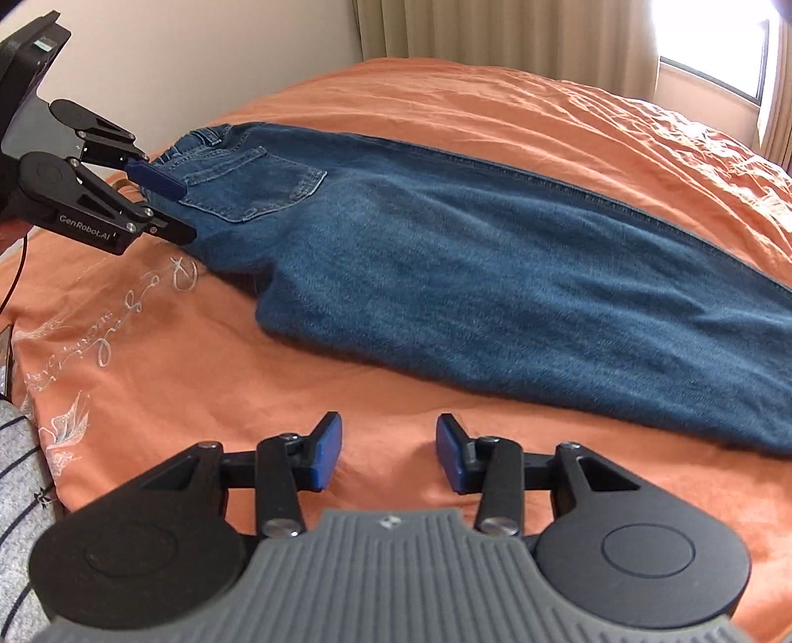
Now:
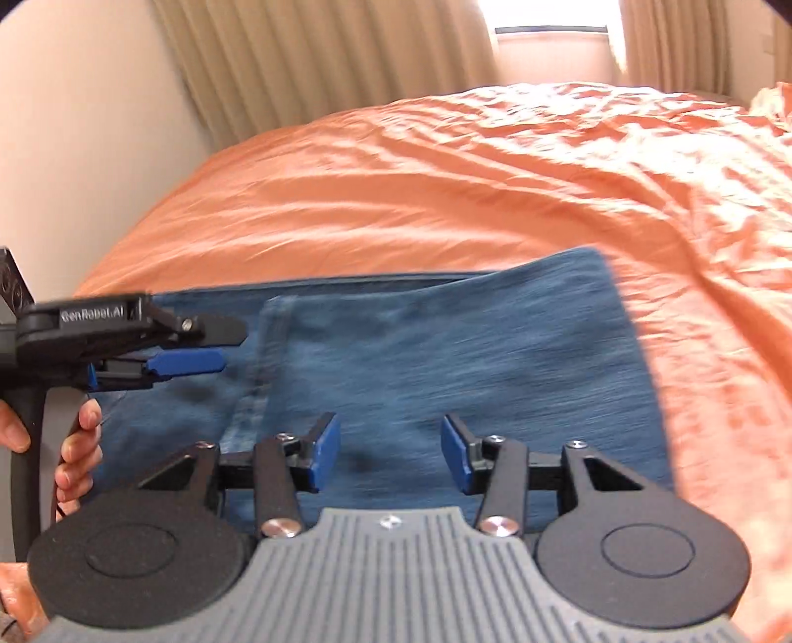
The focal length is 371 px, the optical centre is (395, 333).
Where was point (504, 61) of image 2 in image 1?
[661, 87]
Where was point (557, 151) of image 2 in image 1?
[716, 179]
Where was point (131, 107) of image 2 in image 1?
out of view
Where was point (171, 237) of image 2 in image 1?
[345, 102]
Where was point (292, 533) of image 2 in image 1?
on the gripper
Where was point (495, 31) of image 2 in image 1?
[660, 59]
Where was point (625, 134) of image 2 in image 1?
[766, 193]
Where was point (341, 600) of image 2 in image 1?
on the gripper
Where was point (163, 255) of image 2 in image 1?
[337, 112]
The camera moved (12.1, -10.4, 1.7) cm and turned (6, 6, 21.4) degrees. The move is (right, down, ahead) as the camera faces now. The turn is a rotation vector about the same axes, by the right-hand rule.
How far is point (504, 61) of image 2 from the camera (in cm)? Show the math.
In image 1: (661, 87)
Lens distortion: too large to triangulate
Estimated depth ≈ 121.7 cm
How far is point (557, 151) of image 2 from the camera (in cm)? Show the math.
In image 1: (716, 179)
Lens distortion: too large to triangulate
Estimated depth ≈ 43.7 cm
